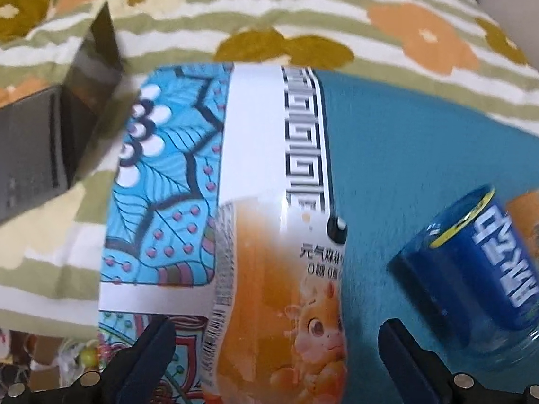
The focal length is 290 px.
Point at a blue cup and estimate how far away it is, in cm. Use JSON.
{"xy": [471, 260], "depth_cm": 10.8}
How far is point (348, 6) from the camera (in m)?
0.48
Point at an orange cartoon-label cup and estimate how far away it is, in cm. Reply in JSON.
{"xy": [274, 352], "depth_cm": 9.0}
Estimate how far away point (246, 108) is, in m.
0.17
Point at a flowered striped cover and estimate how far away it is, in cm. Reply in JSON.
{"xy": [376, 17], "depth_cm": 47.9}
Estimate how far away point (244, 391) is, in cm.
8.8
